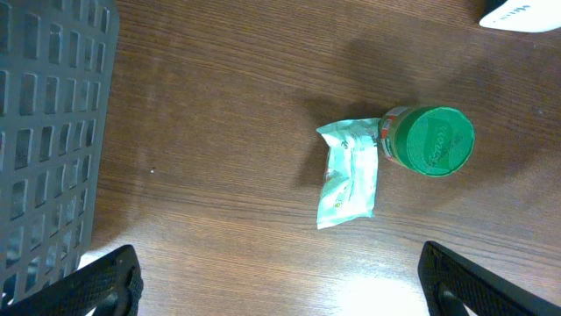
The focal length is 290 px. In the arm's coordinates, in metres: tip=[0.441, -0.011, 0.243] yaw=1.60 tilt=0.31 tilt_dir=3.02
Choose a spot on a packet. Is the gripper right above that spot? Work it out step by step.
Packet: pixel (349, 135)
Where the gripper would land: (270, 155)
Offset right in the picture ≈ 0.081 m
Offset up in the picture ≈ 0.029 m
Picture right, in the arm's axes = (cos(yaw), sin(yaw)) = (cos(1.60), sin(1.60)) = (-0.029, 1.000)
Picture up, in the arm's axes = (-sin(yaw), cos(yaw)) = (-1.000, -0.029)
Move = offset right * picture right + offset up * picture up = 0.081 * (-0.029, 1.000) + 0.029 * (-1.000, -0.029) = (-0.031, 0.080) m
Goal = tip + move = (0.441, -0.011) + (-0.031, 0.080) = (0.410, 0.069) m
Length of the move = sqrt((-0.031)^2 + 0.080^2) = 0.086 m
Lined up (within 0.02 m)? 0.086 >= 0.02, so no
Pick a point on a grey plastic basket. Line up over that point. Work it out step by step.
Grey plastic basket: pixel (57, 32)
Where the gripper would land: (270, 155)
Offset right in the picture ≈ -0.164 m
Offset up in the picture ≈ 0.108 m
Picture right, in the arm's axes = (cos(yaw), sin(yaw)) = (cos(1.60), sin(1.60)) = (-0.029, 1.000)
Picture up, in the arm's axes = (-sin(yaw), cos(yaw)) = (-1.000, -0.029)
Move = offset right * picture right + offset up * picture up = -0.164 * (-0.029, 1.000) + 0.108 * (-1.000, -0.029) = (-0.103, -0.167) m
Goal = tip + move = (0.441, -0.011) + (-0.103, -0.167) = (0.338, -0.178) m
Length of the move = sqrt((-0.103)^2 + (-0.167)^2) = 0.196 m
Lined up already (within 0.02 m)? 0.196 >= 0.02, so no
